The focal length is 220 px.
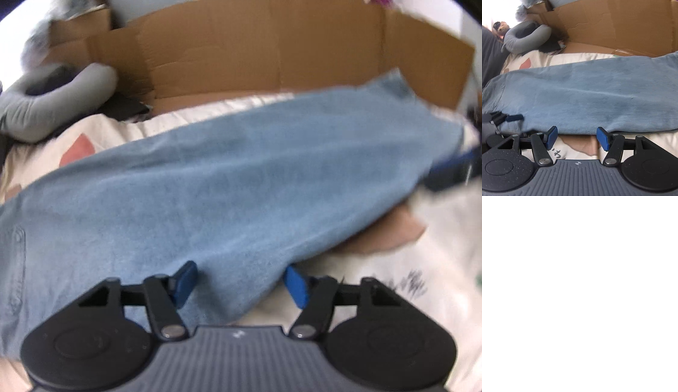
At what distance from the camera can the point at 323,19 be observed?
278mm

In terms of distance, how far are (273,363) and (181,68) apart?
1.658ft

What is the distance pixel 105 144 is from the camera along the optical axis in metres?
0.247

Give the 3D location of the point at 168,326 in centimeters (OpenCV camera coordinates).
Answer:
(-2.3, 3.7, 5.7)

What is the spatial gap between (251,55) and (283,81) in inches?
3.30

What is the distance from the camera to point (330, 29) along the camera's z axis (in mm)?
291

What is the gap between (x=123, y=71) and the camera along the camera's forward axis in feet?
1.444

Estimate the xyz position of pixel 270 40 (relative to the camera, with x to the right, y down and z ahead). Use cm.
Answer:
(4.9, -30.1, 33.2)

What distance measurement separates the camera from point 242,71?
39.3cm

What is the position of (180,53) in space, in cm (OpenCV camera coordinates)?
(-13.1, -30.9, 37.4)

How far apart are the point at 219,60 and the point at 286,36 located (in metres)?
0.142

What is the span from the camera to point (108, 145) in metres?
0.248

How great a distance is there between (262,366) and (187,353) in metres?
0.019

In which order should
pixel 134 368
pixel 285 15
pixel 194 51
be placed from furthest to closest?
1. pixel 194 51
2. pixel 285 15
3. pixel 134 368

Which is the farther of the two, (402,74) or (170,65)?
(170,65)

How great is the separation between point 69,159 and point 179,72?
1.002 feet

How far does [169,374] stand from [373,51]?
19.60 inches

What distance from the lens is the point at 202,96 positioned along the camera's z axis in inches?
17.57

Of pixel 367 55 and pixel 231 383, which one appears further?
pixel 367 55

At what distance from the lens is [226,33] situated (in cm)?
33.1

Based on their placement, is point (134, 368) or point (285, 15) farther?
point (285, 15)

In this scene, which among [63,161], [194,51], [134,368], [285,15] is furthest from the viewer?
[194,51]

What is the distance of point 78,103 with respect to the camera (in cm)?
25.1
